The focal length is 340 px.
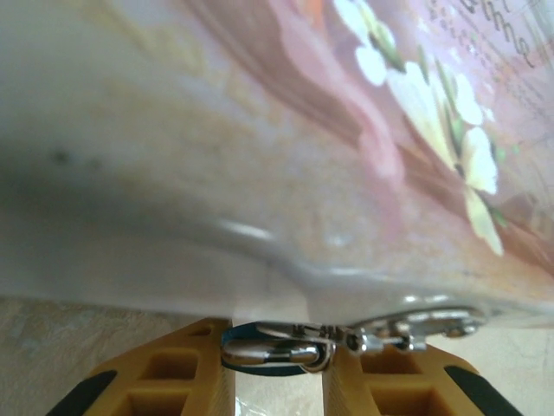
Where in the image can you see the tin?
(363, 129)

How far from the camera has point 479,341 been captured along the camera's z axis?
21.9 centimetres

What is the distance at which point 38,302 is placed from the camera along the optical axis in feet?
0.281

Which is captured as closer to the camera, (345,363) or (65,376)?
(345,363)

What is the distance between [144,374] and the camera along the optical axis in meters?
0.065

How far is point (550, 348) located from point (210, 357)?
13.59 inches

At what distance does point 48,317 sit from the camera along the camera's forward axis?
0.087 metres

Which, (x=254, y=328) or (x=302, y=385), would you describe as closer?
(x=254, y=328)

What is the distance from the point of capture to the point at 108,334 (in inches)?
3.69

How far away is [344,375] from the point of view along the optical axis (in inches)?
2.46

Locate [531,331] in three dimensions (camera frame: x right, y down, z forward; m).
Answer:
(0.209, 0.100, 0.273)

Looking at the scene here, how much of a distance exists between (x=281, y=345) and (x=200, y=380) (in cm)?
1.7

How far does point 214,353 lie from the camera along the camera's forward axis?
7.0cm

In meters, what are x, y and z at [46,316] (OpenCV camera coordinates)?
(-0.058, 0.028, 0.086)

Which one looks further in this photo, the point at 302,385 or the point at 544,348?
the point at 544,348

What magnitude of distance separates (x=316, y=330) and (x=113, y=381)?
0.127 feet

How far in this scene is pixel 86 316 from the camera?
9.2cm
